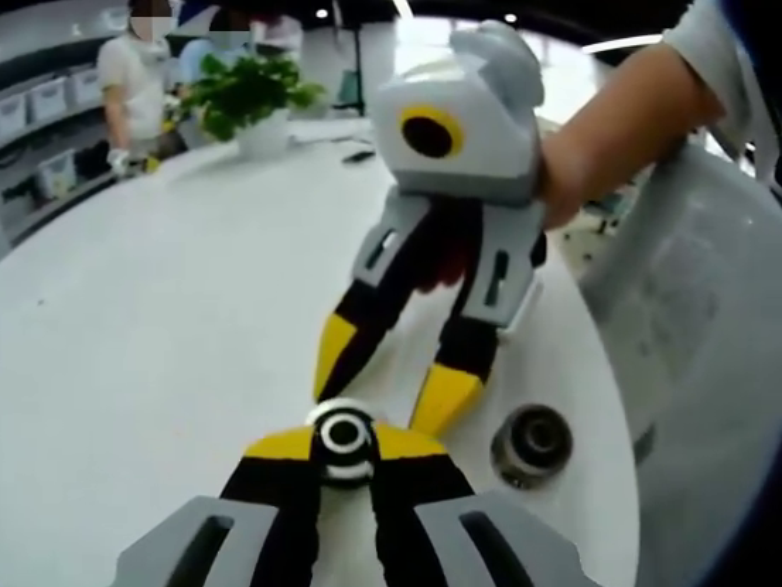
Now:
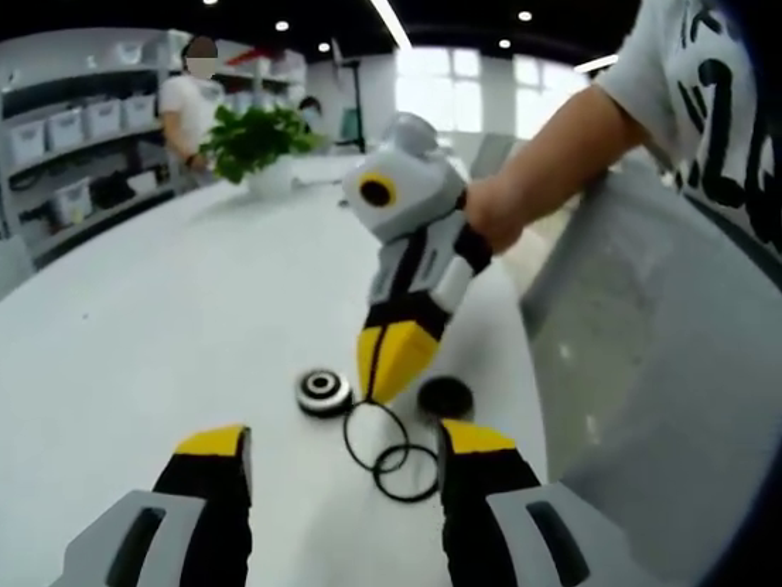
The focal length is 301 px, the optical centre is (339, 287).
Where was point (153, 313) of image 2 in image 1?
[112, 298]
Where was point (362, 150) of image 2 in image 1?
[361, 114]
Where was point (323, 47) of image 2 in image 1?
[321, 13]
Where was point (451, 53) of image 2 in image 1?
[454, 24]
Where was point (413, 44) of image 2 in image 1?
[415, 13]
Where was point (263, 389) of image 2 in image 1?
[254, 427]
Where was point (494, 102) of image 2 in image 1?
hidden
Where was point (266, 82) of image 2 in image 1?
[261, 47]
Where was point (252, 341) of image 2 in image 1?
[236, 343]
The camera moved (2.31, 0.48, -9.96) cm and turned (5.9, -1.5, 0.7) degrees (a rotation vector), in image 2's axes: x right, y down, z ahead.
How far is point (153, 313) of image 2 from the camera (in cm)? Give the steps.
Match in image 1: (112, 298)
Lens distortion: too large to triangulate
Depth by eye ≈ 35.1 cm
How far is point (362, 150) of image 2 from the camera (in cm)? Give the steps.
Match in image 1: (361, 114)
Lens distortion: too large to triangulate
Depth by eye ≈ 202.2 cm
